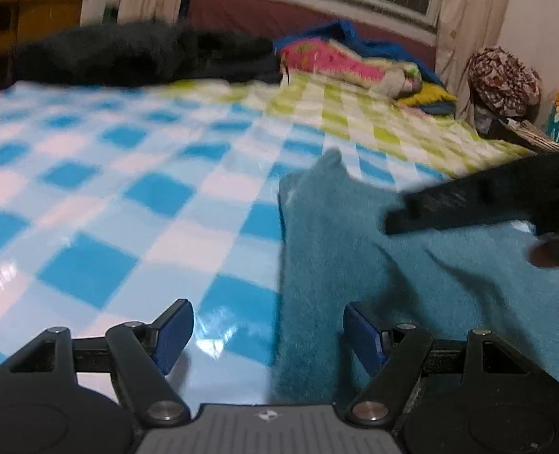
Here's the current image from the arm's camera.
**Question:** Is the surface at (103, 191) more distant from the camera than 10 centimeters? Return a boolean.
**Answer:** True

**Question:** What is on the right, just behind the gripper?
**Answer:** It is a piece of grey-blue fabric.

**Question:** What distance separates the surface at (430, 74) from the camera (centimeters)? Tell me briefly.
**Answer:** Depth: 170.0 centimeters.

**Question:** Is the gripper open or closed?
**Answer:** The gripper is open.

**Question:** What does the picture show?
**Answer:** A black robot gripper is over a blue-and-white checked surface, next to a piece of grey-blue fabric, with more cloth piled in the background.

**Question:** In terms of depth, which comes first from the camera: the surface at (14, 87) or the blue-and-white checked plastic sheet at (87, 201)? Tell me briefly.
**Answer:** The blue-and-white checked plastic sheet at (87, 201) is closest.

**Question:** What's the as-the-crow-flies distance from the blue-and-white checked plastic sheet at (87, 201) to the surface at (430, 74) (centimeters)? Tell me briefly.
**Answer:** About 194.5 centimeters.

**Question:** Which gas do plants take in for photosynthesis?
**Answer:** Carbon dioxide

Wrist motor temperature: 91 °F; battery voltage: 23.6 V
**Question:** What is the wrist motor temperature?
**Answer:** The wrist motor temperature is 91 °F.

